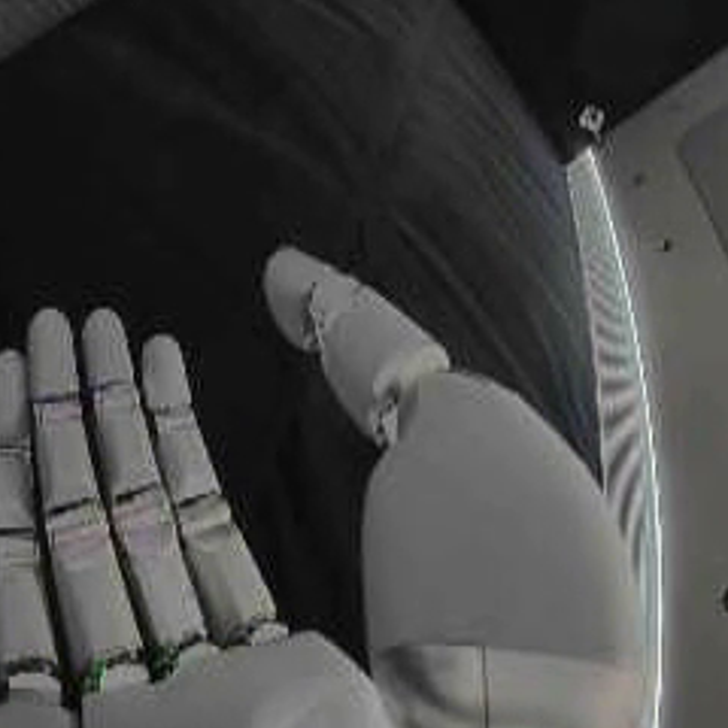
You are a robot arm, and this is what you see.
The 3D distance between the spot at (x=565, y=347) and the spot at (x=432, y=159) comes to 91.8 centimeters.
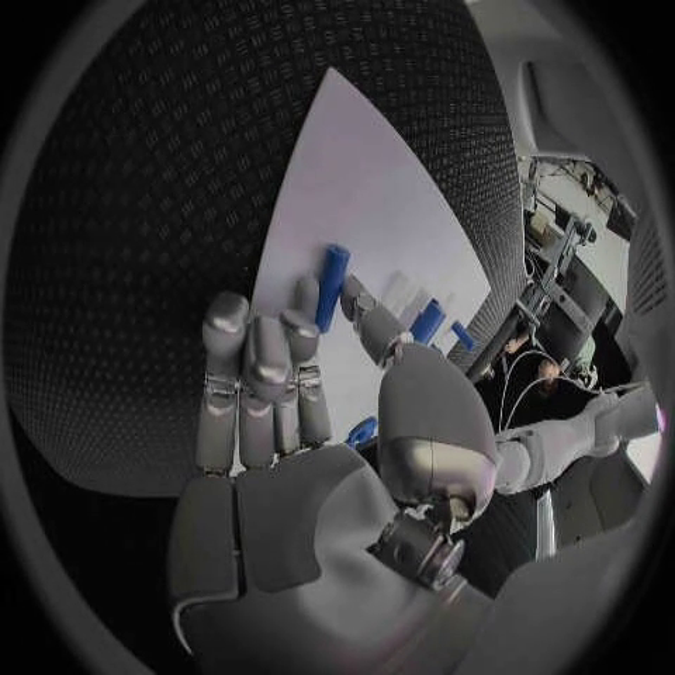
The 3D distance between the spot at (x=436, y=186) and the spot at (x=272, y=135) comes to 12.7 centimeters.
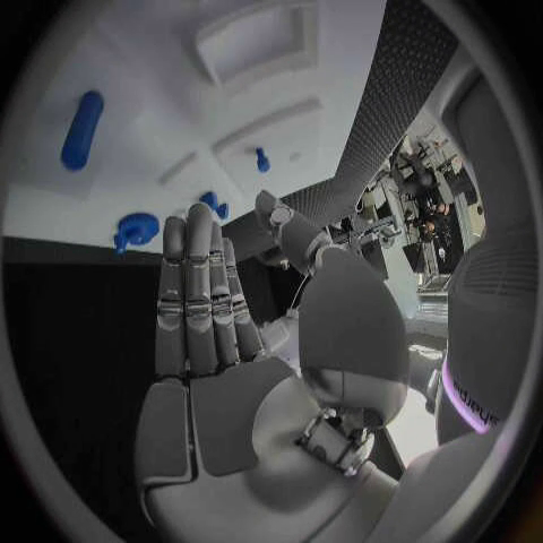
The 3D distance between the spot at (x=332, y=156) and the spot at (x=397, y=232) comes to 141.3 centimeters.
